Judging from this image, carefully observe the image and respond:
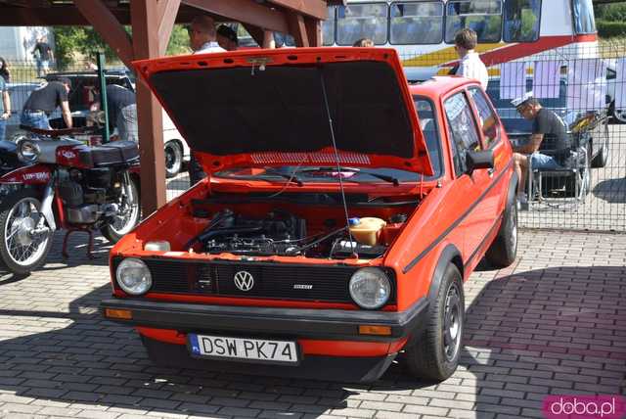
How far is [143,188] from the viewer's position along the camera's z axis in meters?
6.84

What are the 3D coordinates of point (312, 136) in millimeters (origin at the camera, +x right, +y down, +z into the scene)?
(-3, -476, 5543)

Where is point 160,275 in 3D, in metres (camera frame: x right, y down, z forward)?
(-0.87, 0.38, 4.85)

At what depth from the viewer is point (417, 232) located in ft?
15.3

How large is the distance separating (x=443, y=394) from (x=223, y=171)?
2.25m

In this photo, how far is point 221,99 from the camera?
5.47 meters

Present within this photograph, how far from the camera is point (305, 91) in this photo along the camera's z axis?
205 inches

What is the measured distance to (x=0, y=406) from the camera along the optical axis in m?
4.96

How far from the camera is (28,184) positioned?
25.8ft

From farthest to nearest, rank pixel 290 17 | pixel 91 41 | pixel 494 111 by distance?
pixel 91 41 > pixel 290 17 > pixel 494 111

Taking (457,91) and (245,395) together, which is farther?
(457,91)

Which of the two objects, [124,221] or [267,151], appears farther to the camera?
[124,221]

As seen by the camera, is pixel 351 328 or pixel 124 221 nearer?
pixel 351 328

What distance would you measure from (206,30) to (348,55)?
282cm

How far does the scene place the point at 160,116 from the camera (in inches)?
264

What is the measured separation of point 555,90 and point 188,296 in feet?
28.2

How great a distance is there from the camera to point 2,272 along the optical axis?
8.06m

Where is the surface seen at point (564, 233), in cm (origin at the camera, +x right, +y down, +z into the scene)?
(267, 25, 900)

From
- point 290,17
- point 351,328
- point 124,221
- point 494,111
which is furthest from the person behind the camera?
point 290,17

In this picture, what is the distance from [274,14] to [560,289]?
514 centimetres

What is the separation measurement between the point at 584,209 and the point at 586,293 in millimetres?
3571

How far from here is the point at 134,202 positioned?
29.5 feet

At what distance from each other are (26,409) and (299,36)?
6790mm
